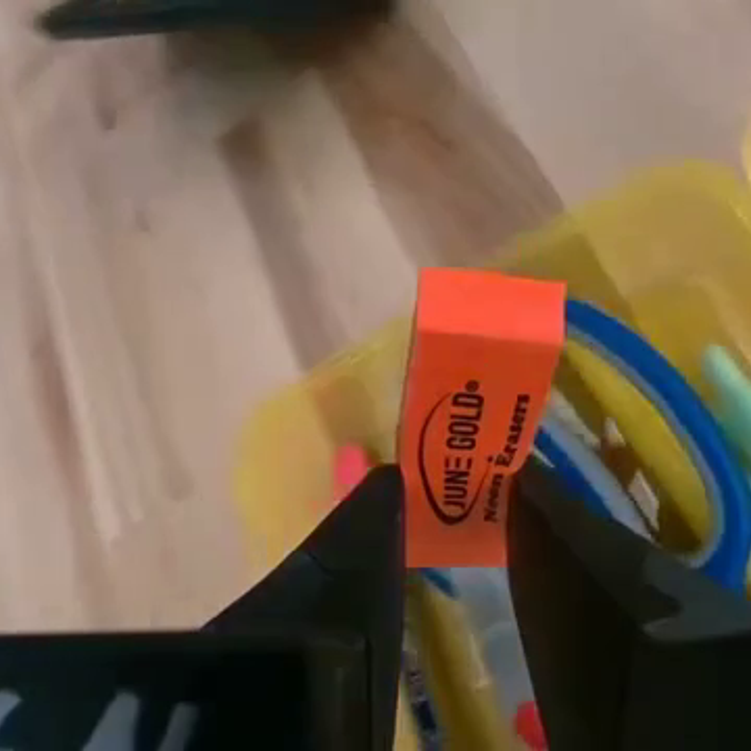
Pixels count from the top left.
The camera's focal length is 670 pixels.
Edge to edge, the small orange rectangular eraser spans 18mm.
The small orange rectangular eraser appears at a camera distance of 85mm.
